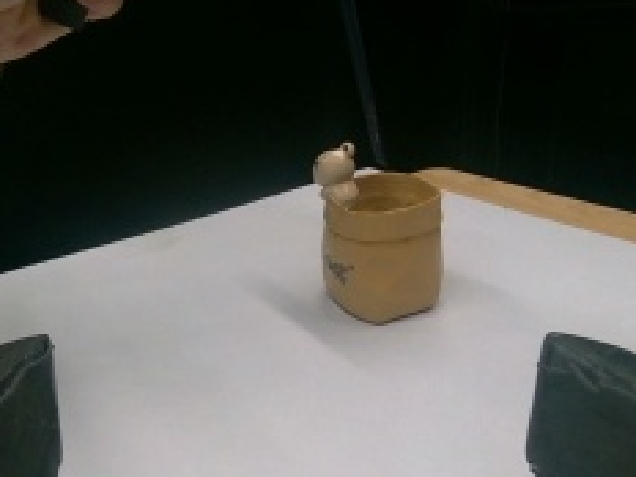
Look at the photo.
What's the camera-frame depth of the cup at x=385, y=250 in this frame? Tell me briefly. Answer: 14.2 in, roughly.
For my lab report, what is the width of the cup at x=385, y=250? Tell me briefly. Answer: About 2.8 in across.
